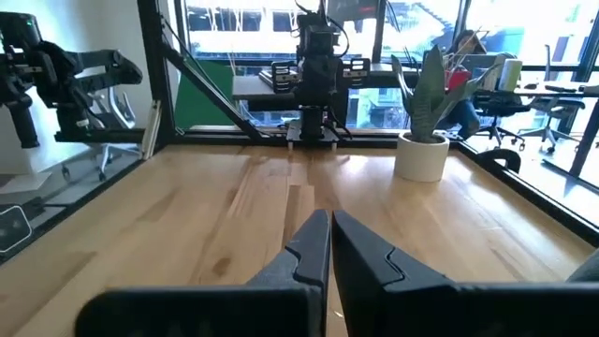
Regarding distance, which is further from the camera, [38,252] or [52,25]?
[52,25]

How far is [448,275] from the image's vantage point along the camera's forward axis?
0.34m

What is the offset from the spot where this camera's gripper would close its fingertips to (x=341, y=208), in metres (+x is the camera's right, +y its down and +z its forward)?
(0.045, 0.041, 0.376)

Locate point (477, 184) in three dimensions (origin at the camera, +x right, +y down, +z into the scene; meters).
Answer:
(0.326, 0.027, 0.574)

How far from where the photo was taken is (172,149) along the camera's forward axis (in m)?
0.74

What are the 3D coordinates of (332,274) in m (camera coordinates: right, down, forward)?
(0.029, 0.116, 0.340)

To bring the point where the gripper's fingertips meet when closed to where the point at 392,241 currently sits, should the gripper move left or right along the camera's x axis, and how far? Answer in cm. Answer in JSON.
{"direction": "right", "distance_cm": 10.4}

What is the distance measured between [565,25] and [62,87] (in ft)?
14.38

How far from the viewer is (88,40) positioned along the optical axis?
2814 mm

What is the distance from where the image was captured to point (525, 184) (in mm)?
534

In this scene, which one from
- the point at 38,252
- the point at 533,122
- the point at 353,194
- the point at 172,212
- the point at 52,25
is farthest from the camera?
the point at 533,122

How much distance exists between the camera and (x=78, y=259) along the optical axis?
1.164 feet

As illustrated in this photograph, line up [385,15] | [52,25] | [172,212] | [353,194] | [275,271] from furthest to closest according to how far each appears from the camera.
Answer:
[52,25]
[385,15]
[353,194]
[172,212]
[275,271]

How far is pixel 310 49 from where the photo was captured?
22.45 inches

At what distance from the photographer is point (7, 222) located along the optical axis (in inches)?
13.87

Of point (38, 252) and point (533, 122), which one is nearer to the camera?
point (38, 252)

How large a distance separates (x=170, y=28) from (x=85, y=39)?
2.89 m

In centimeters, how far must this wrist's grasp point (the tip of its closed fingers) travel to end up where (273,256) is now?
28.1

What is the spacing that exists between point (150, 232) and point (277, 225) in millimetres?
173

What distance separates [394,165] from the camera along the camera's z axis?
2.077ft

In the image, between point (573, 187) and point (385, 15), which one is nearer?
point (385, 15)

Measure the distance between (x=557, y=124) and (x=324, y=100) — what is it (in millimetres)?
4108

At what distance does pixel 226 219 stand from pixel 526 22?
4.09 metres

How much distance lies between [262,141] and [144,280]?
1.597 feet

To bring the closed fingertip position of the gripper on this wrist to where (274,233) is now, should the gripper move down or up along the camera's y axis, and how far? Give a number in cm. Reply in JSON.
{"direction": "down", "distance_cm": 6.7}

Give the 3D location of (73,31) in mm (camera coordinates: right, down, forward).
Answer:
(-2131, -1274, 2736)

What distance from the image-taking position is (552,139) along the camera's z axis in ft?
11.84
